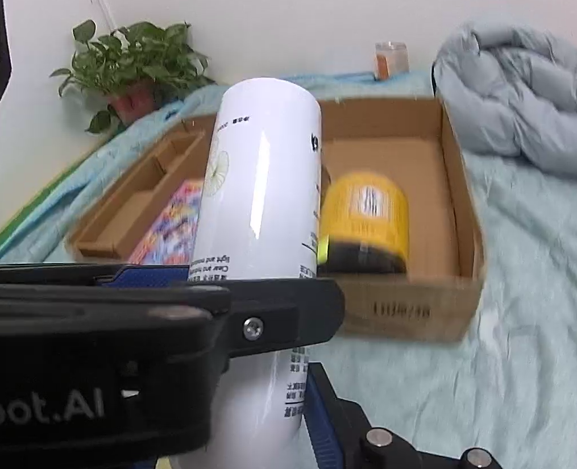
> what's the real distance the yellow jar seen at <365, 224> to the spot at <117, 182>
(A) 0.380 m
(B) 0.570 m
A
> what's the real distance the spot at <16, 51> to the spot at <258, 142>
(A) 2.275 m
(B) 1.051 m
B
> what's the real distance the spot at <454, 338> to the spot at <290, 214>
(A) 0.219 m
(B) 0.082 m
(C) 0.357 m
(D) 0.134 m
A
> what's the real distance the spot at <113, 68> to the spot at <3, 123>
(A) 0.191 m
(B) 0.056 m
(C) 0.354 m
(D) 0.103 m
C
> Which is at less depth: the yellow jar seen at <365, 224> or the spot at <290, 214>?
(A) the spot at <290, 214>
(B) the yellow jar seen at <365, 224>
A
> Please report the distance between the lens and the spot at <454, 338>.
(A) 0.786 m
(B) 1.372 m
(C) 0.451 m
(D) 0.258 m
D
> Please identify which of the spot at <117, 182> and the spot at <3, 123> is nearest the camera.
(A) the spot at <117, 182>
(B) the spot at <3, 123>
A
> The spot at <16, 51> — depth?
(A) 0.666 m
(B) 1.003 m
A
